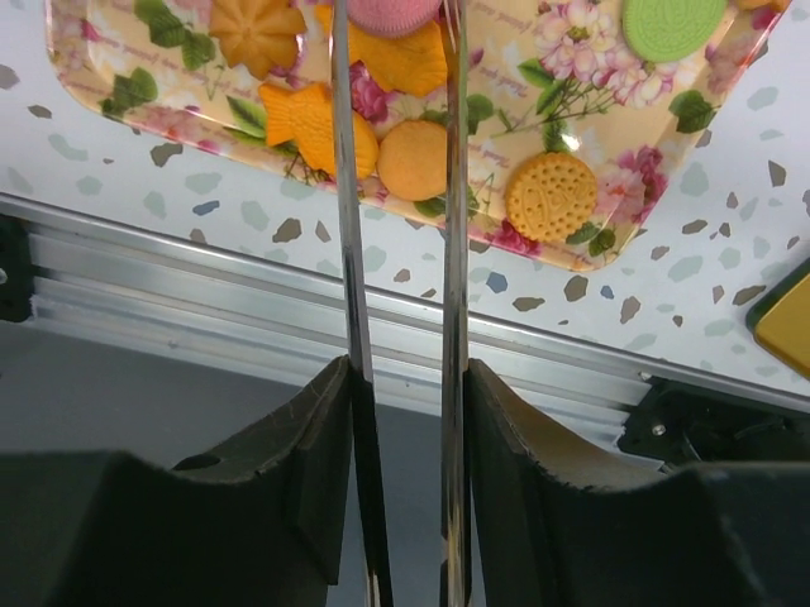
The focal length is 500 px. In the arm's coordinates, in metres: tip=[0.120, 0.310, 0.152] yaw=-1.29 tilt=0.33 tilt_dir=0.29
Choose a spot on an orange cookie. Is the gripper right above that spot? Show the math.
Orange cookie: pixel (552, 189)
Spot straight below the gripper: (413, 213)
Gap right in the image ≈ 0.072 m
Gap up in the image ≈ 0.014 m
Image right, in the arm's axes = (cos(yaw), sin(yaw)) = (cos(-1.29), sin(-1.29)) = (0.277, -0.961)
Image up, in the arm's axes = (-sin(yaw), cos(yaw)) = (0.961, 0.277)
Move = gap right × image right + gap up × image up = 0.072 × (0.277, -0.961) + 0.014 × (0.961, 0.277) = (0.033, -0.065) m
Goal = tip + move = (0.120, 0.310) + (0.033, -0.065) = (0.153, 0.245) m
Distance to move = √(0.033² + (-0.065)²) = 0.073 m
Lined up (within 0.02 m)? 0.073 ≥ 0.02, so no
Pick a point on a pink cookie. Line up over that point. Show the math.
Pink cookie: pixel (403, 24)
Spot straight below the gripper: (413, 213)
Gap right in the image ≈ -0.004 m
Gap up in the image ≈ 0.088 m
Image right, in the arm's axes = (cos(yaw), sin(yaw)) = (cos(-1.29), sin(-1.29)) = (0.277, -0.961)
Image up, in the arm's axes = (-sin(yaw), cos(yaw)) = (0.961, 0.277)
Move = gap right × image right + gap up × image up = -0.004 × (0.277, -0.961) + 0.088 × (0.961, 0.277) = (0.083, 0.028) m
Goal = tip + move = (0.120, 0.310) + (0.083, 0.028) = (0.203, 0.338) m
Distance to move = √(0.083² + 0.028²) = 0.088 m
Already lined up (within 0.02 m)? 0.088 ≥ 0.02, so no
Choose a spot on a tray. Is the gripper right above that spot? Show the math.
Tray: pixel (625, 114)
Spot straight below the gripper: (413, 213)
Gap right in the image ≈ 0.106 m
Gap up in the image ≈ 0.050 m
Image right, in the arm's axes = (cos(yaw), sin(yaw)) = (cos(-1.29), sin(-1.29)) = (0.277, -0.961)
Image up, in the arm's axes = (-sin(yaw), cos(yaw)) = (0.961, 0.277)
Move = gap right × image right + gap up × image up = 0.106 × (0.277, -0.961) + 0.050 × (0.961, 0.277) = (0.077, -0.088) m
Goal = tip + move = (0.120, 0.310) + (0.077, -0.088) = (0.197, 0.222) m
Distance to move = √(0.077² + (-0.088)²) = 0.117 m
Lined up (within 0.02 m)? 0.117 ≥ 0.02, so no
